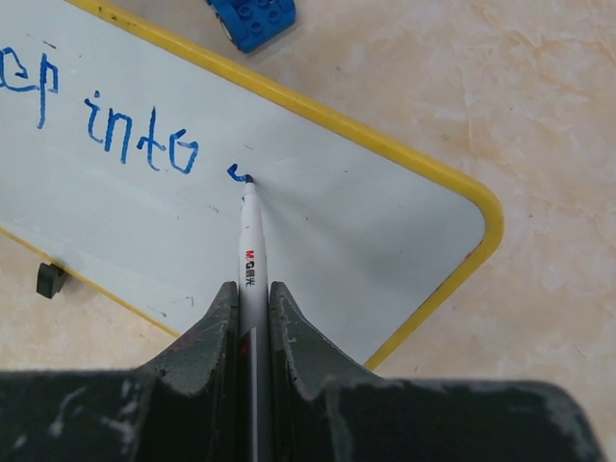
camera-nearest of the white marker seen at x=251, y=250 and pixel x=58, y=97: The white marker seen at x=251, y=250.
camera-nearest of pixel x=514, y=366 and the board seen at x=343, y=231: The board seen at x=343, y=231.
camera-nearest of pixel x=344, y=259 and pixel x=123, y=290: Pixel x=344, y=259.
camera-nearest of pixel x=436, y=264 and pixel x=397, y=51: Pixel x=436, y=264.
